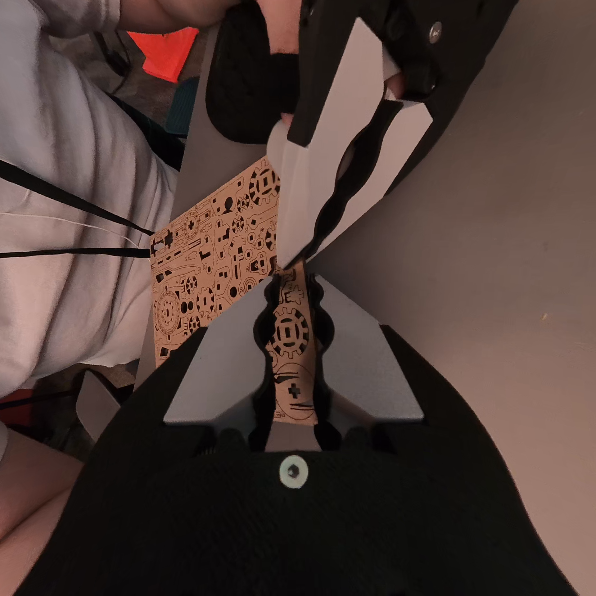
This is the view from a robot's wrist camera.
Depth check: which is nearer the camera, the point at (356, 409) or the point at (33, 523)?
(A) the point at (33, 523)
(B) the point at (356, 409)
B
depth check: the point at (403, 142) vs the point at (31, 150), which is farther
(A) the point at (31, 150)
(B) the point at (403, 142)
A
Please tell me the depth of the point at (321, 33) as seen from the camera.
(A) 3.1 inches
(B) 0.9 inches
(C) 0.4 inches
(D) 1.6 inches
A
